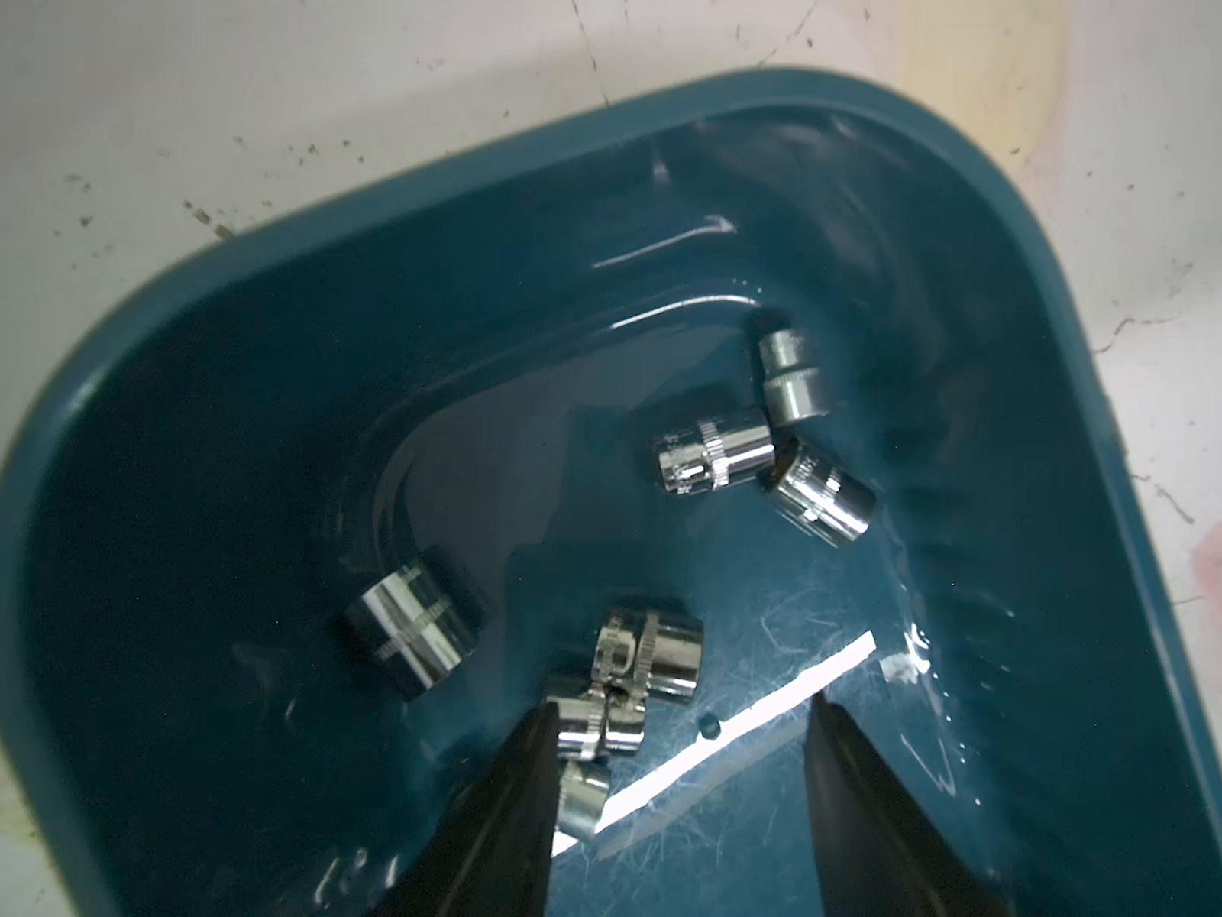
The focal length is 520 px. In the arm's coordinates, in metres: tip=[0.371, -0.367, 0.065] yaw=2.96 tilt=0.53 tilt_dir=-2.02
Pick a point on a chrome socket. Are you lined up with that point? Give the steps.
Chrome socket: pixel (814, 491)
Spot straight below the gripper: (665, 670)
Error right in the picture ≈ 0.039 m
Error up in the picture ≈ 0.041 m
Picture right, in the arm's axes = (cos(yaw), sin(yaw)) = (cos(2.96), sin(2.96)) = (-0.984, 0.181)
Picture up, in the arm's axes = (-sin(yaw), cos(yaw)) = (-0.181, -0.984)
Move = error right * picture right + error up * picture up = 0.039 * (-0.984, 0.181) + 0.041 * (-0.181, -0.984) = (-0.046, -0.033) m
Target = tip + move = (0.371, -0.367) + (-0.046, -0.033) = (0.325, -0.400) m
Distance to move = sqrt((-0.046)^2 + (-0.033)^2) = 0.057 m
Lined up (within 0.02 m)? 0.057 >= 0.02, so no
